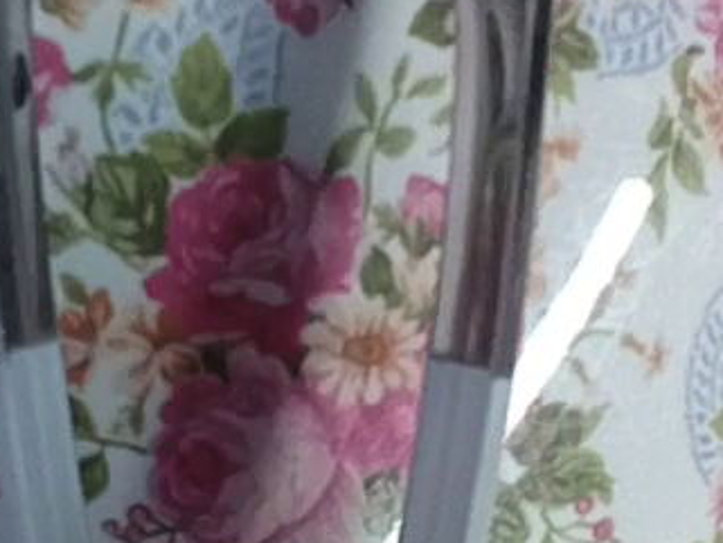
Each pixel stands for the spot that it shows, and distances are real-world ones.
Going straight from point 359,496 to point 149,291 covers 4 cm.
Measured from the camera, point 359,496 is 11 cm away.
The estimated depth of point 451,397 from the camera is 8 cm.
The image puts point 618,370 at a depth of 12 cm.
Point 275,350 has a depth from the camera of 10 cm.
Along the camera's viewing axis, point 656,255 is 12 cm out.
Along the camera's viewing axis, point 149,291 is 10 cm out.
